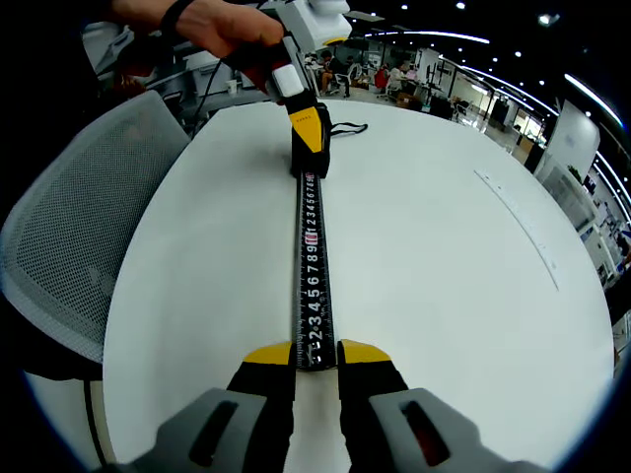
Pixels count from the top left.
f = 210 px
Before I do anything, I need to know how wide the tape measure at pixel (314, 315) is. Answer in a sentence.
From the image, the width of the tape measure at pixel (314, 315) is estimated at 0.9 inches.
